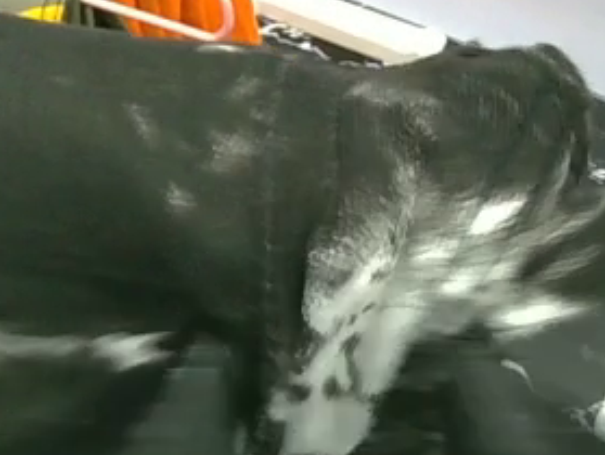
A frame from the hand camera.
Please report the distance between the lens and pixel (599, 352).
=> approx. 527 millimeters
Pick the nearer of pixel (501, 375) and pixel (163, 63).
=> pixel (501, 375)
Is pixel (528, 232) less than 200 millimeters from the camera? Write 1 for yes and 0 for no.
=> 1
